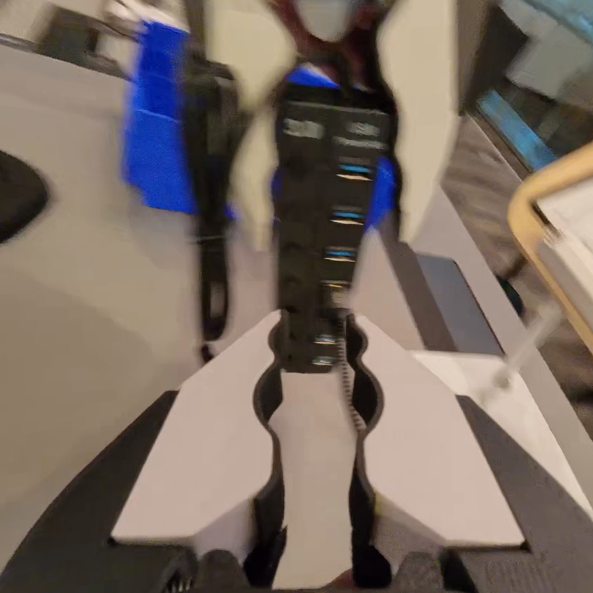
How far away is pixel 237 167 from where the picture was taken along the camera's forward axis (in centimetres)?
17.0

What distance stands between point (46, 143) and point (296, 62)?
0.410 meters

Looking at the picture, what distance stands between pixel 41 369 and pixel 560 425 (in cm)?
50.1

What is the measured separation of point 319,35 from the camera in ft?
0.566

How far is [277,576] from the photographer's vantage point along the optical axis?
0.229 metres

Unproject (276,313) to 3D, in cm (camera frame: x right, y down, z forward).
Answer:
(-0.6, 0.7, 13.1)

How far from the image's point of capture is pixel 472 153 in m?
3.415

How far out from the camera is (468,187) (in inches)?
114.20

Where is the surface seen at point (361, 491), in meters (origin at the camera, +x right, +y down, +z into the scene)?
(0.012, 0.037, 0.068)

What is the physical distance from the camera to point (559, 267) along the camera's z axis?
0.267 m

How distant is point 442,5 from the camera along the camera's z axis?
149 millimetres

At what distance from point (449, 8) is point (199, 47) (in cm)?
8.8

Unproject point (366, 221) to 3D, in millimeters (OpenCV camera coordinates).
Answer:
(35, -35, 196)

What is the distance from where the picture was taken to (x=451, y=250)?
58.9 centimetres

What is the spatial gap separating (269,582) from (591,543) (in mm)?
232

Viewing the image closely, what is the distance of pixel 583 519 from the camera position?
5.8 centimetres
